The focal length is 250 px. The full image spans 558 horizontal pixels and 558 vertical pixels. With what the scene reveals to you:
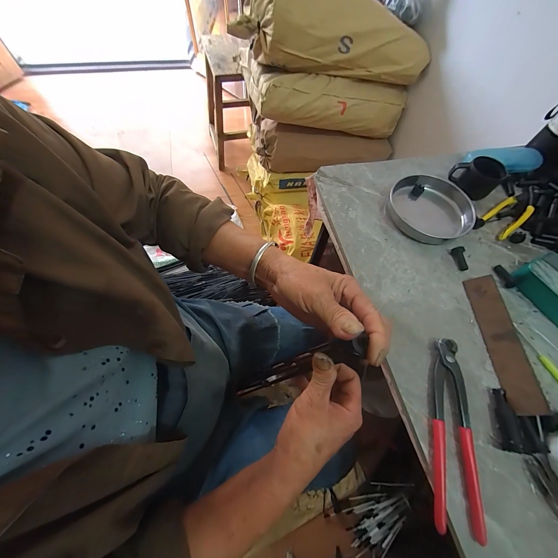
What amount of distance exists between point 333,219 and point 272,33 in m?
0.781

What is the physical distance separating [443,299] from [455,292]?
0.085ft

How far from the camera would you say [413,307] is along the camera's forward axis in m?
0.371

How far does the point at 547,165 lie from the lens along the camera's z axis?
1.698 feet

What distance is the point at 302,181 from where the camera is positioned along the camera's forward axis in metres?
1.208

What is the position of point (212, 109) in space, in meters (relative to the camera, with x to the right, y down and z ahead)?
(-0.439, -1.117, 1.659)

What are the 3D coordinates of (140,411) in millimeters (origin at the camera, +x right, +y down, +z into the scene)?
(-134, 129, 244)

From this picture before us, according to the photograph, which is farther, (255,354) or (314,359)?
(255,354)

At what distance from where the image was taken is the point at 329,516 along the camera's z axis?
0.864 m

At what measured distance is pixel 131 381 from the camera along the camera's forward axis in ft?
0.790

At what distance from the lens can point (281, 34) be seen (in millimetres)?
813

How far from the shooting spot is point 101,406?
0.675 ft

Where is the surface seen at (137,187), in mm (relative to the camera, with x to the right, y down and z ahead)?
(-150, -97, 267)

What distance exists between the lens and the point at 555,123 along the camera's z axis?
1.647 ft

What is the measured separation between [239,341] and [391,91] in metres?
1.155

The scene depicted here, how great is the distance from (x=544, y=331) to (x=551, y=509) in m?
0.218

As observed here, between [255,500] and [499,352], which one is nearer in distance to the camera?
[255,500]

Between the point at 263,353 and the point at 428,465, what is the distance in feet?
1.024

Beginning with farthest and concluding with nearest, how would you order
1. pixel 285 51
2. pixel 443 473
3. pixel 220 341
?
pixel 285 51 → pixel 220 341 → pixel 443 473

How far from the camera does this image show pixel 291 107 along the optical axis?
906 millimetres

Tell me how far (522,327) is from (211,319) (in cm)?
50.8

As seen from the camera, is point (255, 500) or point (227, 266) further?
point (227, 266)

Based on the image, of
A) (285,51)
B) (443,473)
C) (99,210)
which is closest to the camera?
(99,210)
